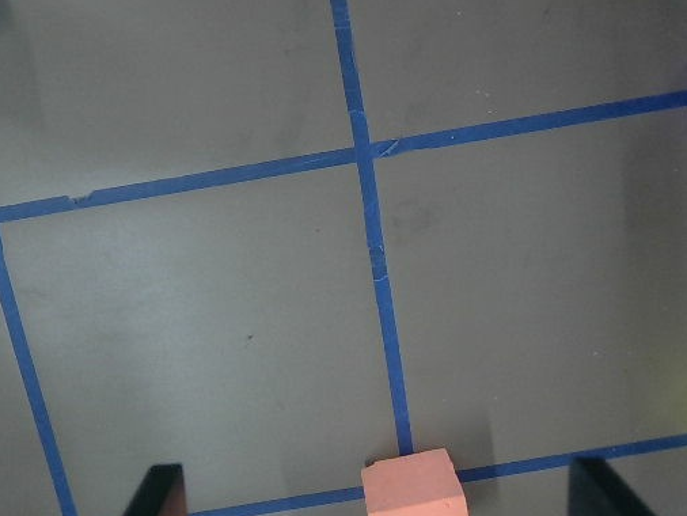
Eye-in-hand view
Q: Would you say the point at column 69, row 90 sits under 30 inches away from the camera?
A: yes
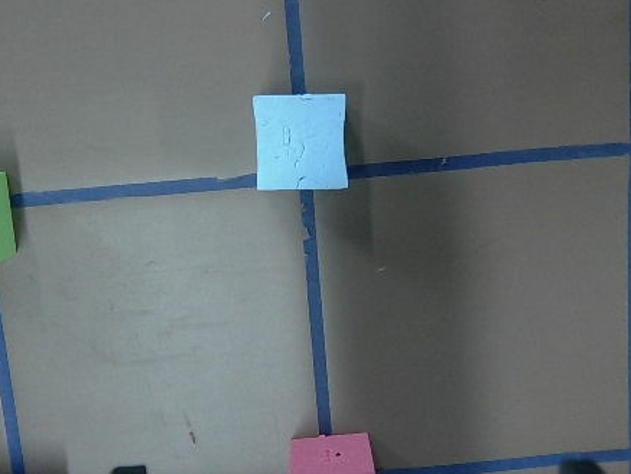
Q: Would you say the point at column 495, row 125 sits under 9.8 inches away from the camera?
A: no
